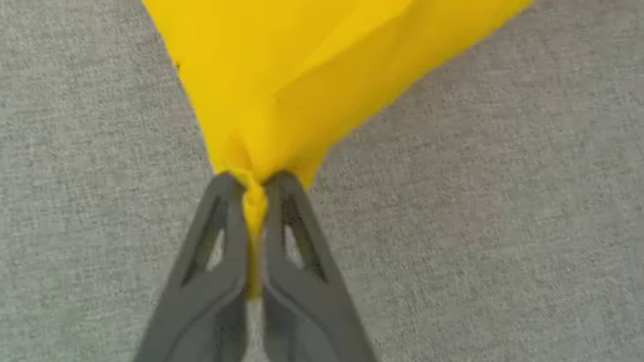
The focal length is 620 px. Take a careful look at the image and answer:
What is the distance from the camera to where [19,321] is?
17.1cm

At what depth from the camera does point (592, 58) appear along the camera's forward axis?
0.211 meters

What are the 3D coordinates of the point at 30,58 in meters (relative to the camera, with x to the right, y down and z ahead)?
(-0.088, -0.036, 0.177)

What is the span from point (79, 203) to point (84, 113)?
0.087ft

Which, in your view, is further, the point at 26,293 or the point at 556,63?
the point at 556,63

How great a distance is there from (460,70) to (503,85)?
1.5cm

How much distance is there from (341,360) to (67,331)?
12.9 centimetres

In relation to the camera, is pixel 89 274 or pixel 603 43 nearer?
pixel 89 274

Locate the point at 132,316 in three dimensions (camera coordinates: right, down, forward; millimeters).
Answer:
(-54, 38, 177)

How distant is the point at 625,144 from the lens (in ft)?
0.690

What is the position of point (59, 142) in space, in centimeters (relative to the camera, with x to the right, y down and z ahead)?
(-7.7, -1.1, 17.6)

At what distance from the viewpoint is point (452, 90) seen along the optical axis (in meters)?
0.200

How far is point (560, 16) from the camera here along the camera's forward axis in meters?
0.210

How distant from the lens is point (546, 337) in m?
0.202

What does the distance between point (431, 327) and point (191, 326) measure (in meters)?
0.133

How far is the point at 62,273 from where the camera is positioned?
174mm

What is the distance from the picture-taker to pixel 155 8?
0.166 meters

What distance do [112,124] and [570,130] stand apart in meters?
0.146

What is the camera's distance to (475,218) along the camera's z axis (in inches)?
7.82

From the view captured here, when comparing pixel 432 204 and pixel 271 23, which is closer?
pixel 271 23

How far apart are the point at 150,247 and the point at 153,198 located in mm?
14
